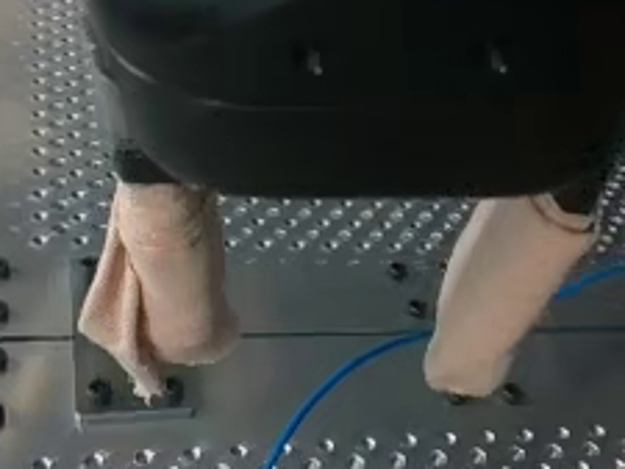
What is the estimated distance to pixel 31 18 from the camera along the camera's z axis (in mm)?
615

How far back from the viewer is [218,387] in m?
0.382

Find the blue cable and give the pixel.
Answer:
(343,373)

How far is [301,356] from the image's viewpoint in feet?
1.344

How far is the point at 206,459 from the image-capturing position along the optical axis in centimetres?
34.9

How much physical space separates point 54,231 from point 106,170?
66 millimetres

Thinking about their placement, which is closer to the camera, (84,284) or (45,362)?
(45,362)

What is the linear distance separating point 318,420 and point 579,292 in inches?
7.95

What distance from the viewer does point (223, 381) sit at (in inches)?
15.18

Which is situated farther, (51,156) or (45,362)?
(51,156)

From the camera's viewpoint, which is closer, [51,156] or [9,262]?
[9,262]

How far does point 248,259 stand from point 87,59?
0.730 feet

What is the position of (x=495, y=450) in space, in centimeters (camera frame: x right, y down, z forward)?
(8.5, 10.0, 38.8)

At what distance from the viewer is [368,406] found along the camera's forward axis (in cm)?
39.3

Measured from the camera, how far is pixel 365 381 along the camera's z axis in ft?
1.331

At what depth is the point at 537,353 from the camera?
44.9 centimetres

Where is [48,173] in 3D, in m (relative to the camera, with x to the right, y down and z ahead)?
(-0.150, -0.035, 0.479)

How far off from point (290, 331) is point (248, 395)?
0.049 meters
